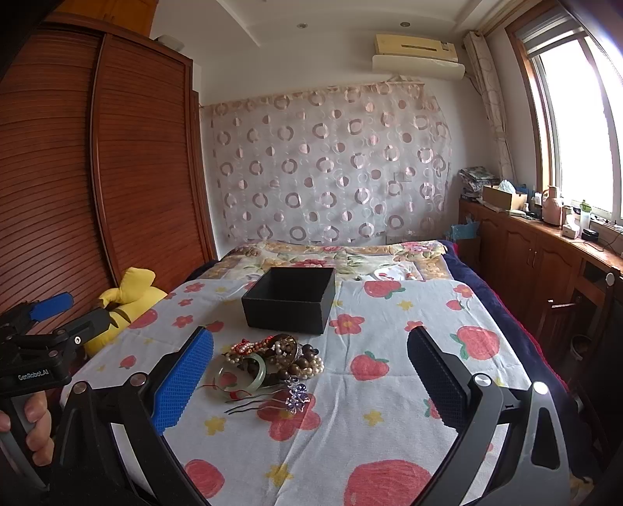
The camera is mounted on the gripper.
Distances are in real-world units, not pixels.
The distance from the spot at pixel (352,181) to the spot at pixel (427,352) is 2.15 m.
Looking at the spot at pixel (236,195) and the spot at pixel (427,352), the camera sits closer to the spot at pixel (427,352).
Along the camera's viewing axis, the spot at pixel (337,232) is 2.25 m out.
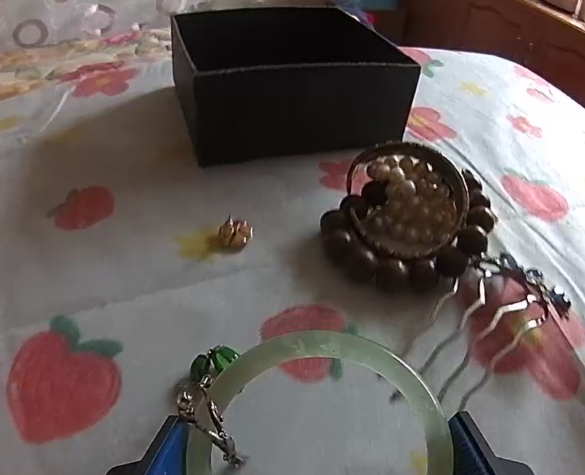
The distance from the spot at pixel (389,122) to the spot at pixel (227,280) is 0.14 m.
Looking at the spot at pixel (448,277) and the spot at pixel (389,122), the camera sits closer to the spot at pixel (448,277).
Along the camera's viewing axis, the spot at pixel (227,280) is 0.18 m out.
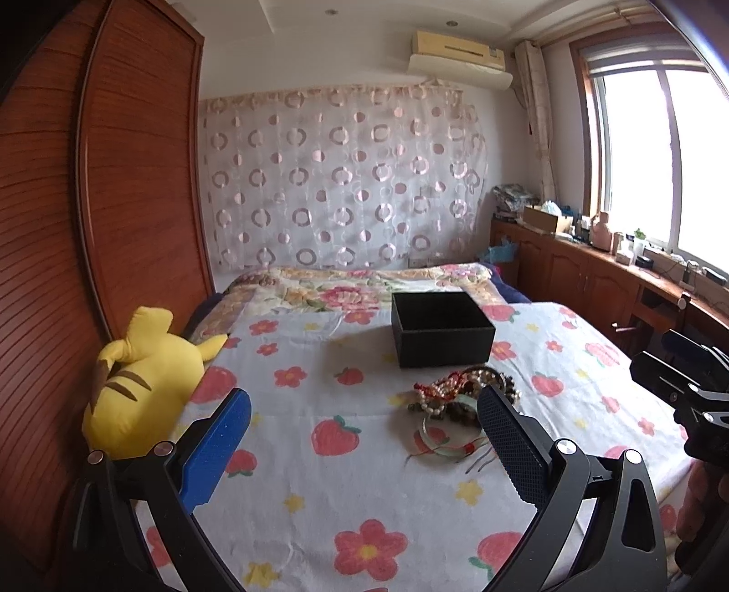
The distance from the spot at pixel (305,525) to the spot at pixel (503,326) is 0.43 m.
Looking at the spot at pixel (250,294) and the spot at pixel (261,443), the camera sits closer to the spot at pixel (261,443).
Along the camera's viewing axis, the spot at pixel (465,272) is 1.46 m out.
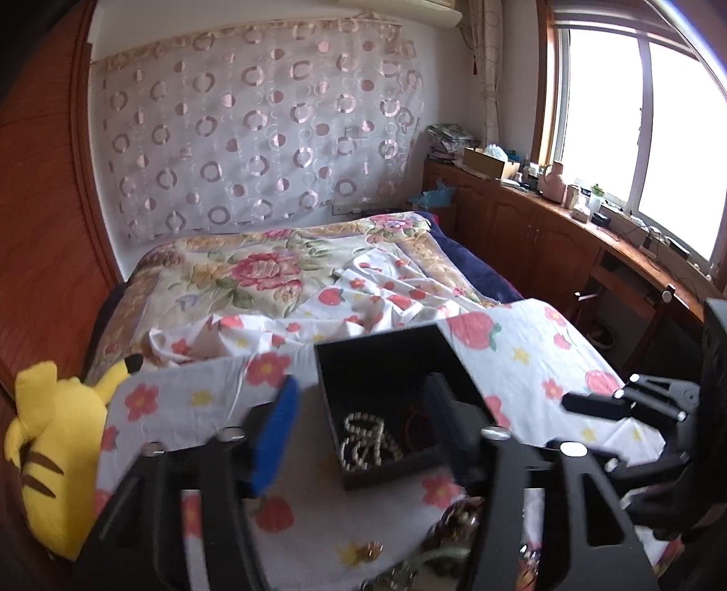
The distance from the spot at pixel (247,149) to the spot at pixel (551,123) is 2.08 m.
Looking at the spot at pixel (247,149) and the spot at pixel (386,200), the camera sits closer to the spot at pixel (247,149).
Along the camera's viewing axis, the spot at pixel (162,319) is 0.68 m out.
